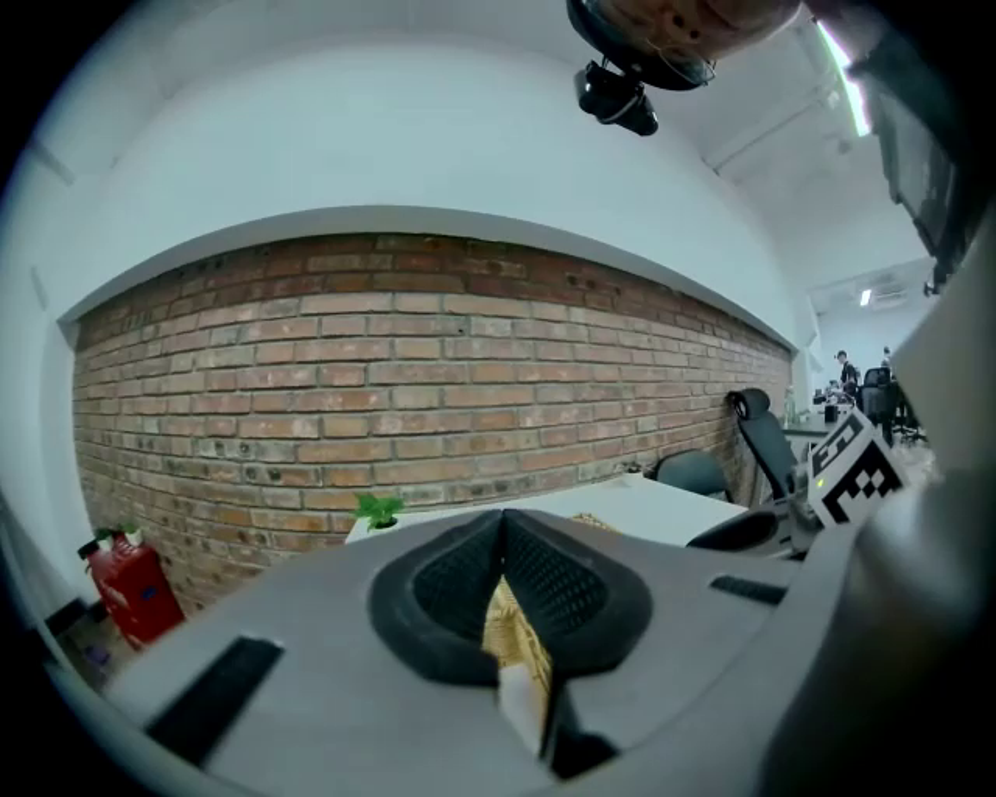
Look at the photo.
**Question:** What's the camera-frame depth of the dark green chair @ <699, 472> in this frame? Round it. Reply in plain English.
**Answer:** Roughly 0.69 m.

